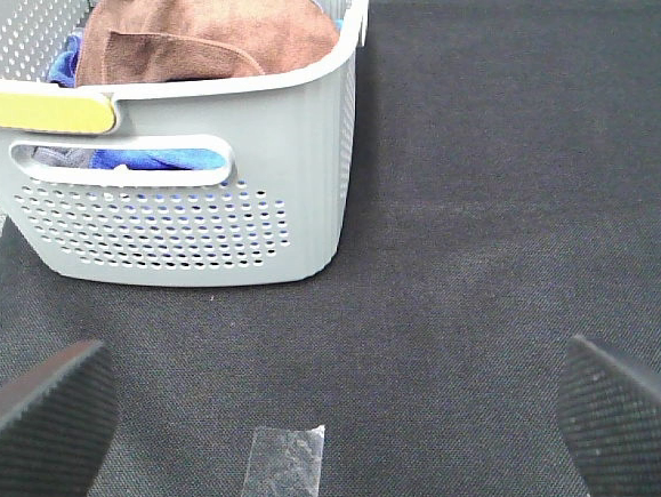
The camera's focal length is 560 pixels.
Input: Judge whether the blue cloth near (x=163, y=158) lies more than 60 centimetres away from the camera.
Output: No.
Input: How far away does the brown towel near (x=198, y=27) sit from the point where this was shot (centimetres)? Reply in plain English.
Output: Along the camera's viewing axis, the brown towel near (x=198, y=27) is 45.7 centimetres out.
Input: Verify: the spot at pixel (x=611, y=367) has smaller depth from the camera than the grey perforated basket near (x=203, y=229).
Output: Yes.
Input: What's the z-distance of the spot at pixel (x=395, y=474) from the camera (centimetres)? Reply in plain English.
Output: In camera coordinates, the spot at pixel (x=395, y=474) has a depth of 33.8 centimetres.
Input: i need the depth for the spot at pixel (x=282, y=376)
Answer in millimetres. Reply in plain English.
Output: The range from the camera to the spot at pixel (x=282, y=376) is 379 millimetres.
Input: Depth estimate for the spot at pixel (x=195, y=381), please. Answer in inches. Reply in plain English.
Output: The range from the camera to the spot at pixel (x=195, y=381) is 14.9 inches.
